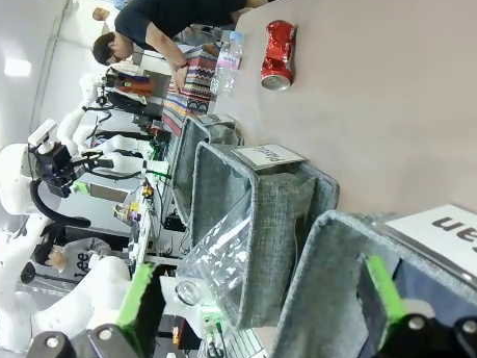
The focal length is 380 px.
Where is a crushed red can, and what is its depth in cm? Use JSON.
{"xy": [276, 70], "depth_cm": 62.1}
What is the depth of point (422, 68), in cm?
35.2
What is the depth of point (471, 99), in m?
0.289
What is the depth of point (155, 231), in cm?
265.1
